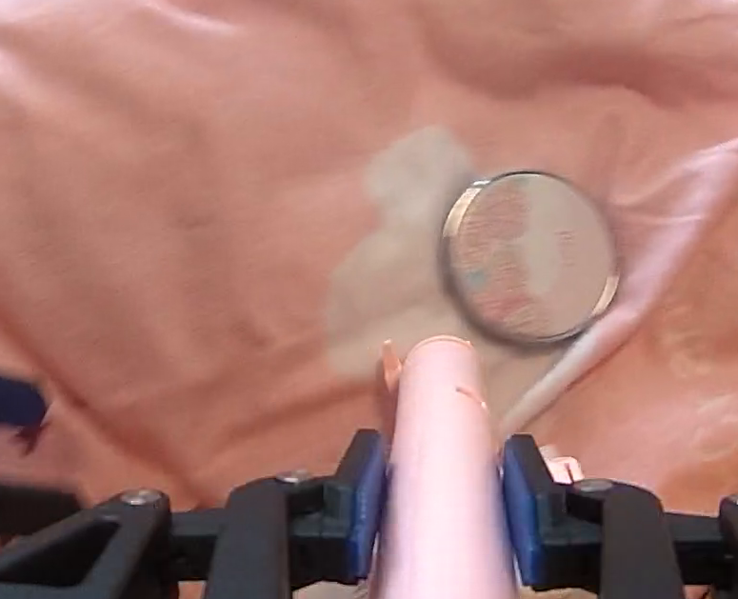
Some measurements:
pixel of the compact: (528, 260)
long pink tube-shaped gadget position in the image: (446, 487)
